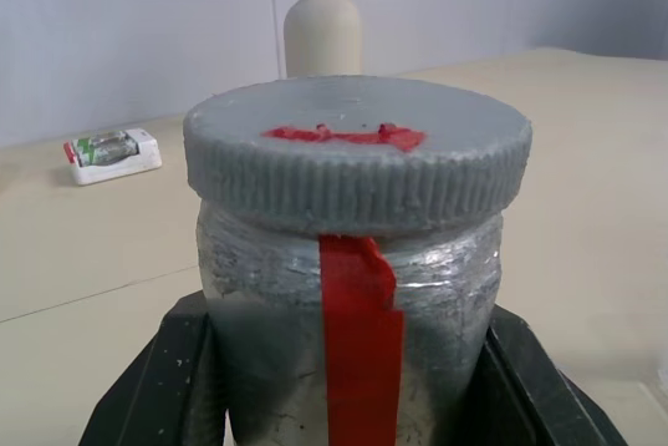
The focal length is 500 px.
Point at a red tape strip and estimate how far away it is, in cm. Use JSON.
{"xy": [365, 328], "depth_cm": 5.9}
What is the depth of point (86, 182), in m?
0.377
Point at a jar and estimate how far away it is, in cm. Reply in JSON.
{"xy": [428, 203], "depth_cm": 5.5}
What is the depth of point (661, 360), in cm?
16.1
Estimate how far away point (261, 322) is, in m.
0.063
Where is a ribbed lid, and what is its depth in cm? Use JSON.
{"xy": [331, 187], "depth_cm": 5.4}
